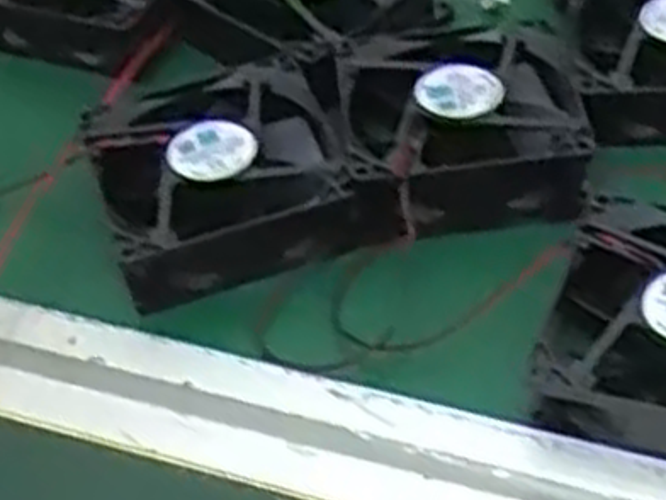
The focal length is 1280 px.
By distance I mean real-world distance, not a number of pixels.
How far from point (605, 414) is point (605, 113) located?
0.129m

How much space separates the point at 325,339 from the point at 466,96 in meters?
0.097

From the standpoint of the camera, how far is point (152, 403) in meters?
0.393

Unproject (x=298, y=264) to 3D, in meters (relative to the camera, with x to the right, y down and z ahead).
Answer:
(-0.011, 0.005, 0.430)

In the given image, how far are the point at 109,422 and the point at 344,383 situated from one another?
71 millimetres

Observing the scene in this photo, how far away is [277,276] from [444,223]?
0.189 ft

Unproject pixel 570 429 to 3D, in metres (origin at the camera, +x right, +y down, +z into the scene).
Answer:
(0.069, 0.052, 0.366)

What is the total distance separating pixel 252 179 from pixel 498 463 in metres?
0.128

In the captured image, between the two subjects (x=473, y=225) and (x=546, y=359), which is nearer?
(x=546, y=359)

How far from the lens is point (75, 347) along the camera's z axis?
16.01 inches

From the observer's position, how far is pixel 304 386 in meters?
0.390

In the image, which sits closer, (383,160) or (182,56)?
(383,160)

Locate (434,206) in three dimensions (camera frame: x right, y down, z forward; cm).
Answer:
(3.3, -1.4, 41.7)

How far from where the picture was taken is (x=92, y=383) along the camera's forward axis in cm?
40.1

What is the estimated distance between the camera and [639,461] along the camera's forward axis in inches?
14.13

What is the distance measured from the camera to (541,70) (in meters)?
0.460

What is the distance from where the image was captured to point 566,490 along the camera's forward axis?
1.163ft

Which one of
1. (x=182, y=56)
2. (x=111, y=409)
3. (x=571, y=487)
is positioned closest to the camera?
(x=571, y=487)

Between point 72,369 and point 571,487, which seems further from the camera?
point 72,369

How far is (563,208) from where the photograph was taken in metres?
0.426

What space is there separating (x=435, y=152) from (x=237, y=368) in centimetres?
9.5

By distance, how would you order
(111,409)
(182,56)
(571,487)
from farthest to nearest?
(182,56)
(111,409)
(571,487)

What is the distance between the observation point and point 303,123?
0.450m
